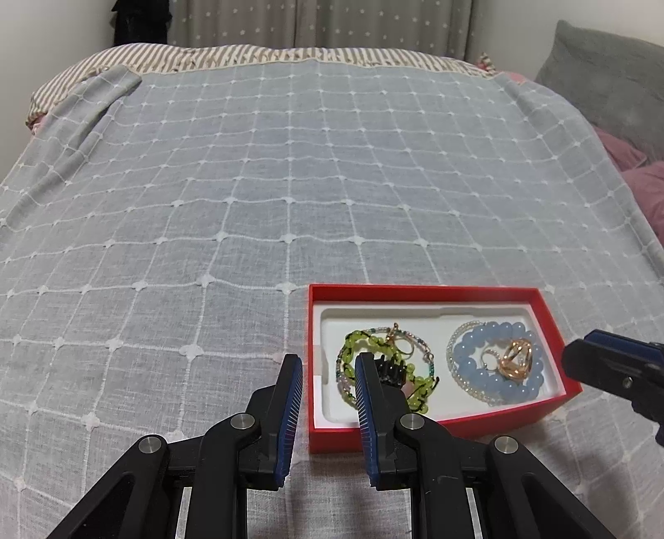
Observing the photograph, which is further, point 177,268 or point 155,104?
point 155,104

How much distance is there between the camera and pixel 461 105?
587mm

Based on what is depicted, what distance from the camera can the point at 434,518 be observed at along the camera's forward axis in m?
0.045

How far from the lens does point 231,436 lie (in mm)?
71

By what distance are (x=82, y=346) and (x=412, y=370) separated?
263 mm

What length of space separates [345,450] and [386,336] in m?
0.076

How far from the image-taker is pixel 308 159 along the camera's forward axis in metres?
0.453

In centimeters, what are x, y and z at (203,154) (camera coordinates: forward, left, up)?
(45.9, 22.2, 21.2)

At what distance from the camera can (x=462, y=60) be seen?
1569mm

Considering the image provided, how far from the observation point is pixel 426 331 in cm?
19.2

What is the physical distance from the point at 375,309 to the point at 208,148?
45.3cm

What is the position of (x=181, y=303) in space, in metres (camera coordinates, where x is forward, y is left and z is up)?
(0.237, 0.129, -0.022)

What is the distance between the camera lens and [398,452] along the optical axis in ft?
0.224

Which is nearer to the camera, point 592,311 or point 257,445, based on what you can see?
point 257,445

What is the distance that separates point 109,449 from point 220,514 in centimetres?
17.3

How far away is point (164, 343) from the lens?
20.7 cm

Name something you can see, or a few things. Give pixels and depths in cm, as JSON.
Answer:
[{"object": "light blue-grey spread", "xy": [248, 186], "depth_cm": 37.8}]
